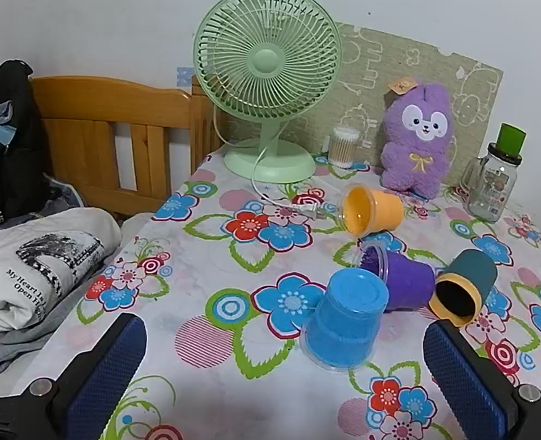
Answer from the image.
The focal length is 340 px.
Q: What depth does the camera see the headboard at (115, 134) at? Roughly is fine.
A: about 78 cm
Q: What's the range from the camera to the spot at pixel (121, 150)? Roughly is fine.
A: about 80 cm
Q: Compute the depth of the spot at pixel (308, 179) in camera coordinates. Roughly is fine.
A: about 60 cm
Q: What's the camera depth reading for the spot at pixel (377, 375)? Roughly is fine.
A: about 28 cm
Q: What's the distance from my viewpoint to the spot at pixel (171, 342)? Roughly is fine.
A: about 29 cm
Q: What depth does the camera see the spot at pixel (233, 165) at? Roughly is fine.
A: about 60 cm
